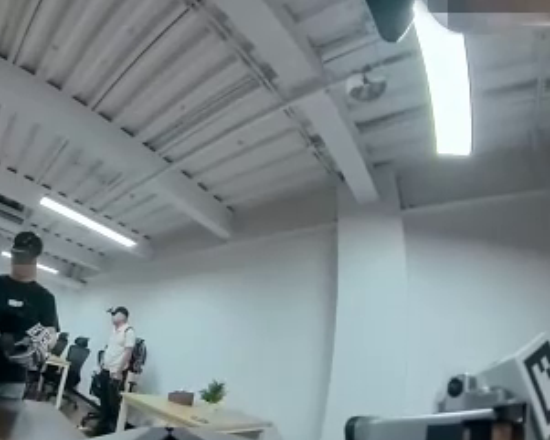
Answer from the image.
From where the picture was taken, point (181, 61) is about 1.8 m away.
Point (143, 75) appears at a camera distance of 1.9 m.
In camera coordinates, point (39, 55) has a depth of 1.5 m.
The distance from the camera to point (326, 62) is 1.8 m.
Looking through the camera, point (295, 380) is about 2.2 m away.
Measured from the camera, point (95, 245) is 4.2 m away.
